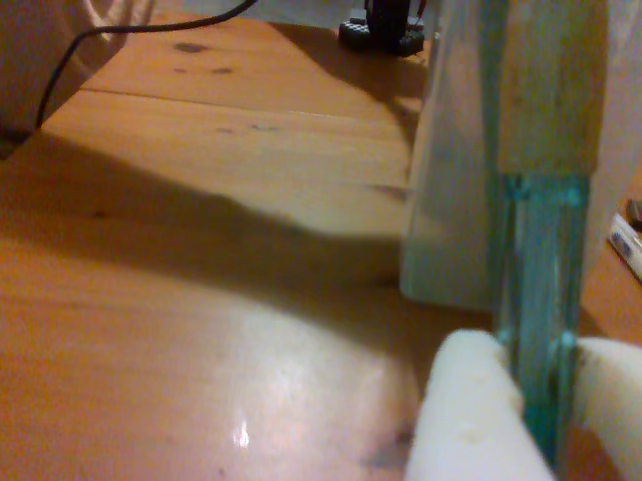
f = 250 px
| measured depth of point <28, 348> (cm) | 11 |
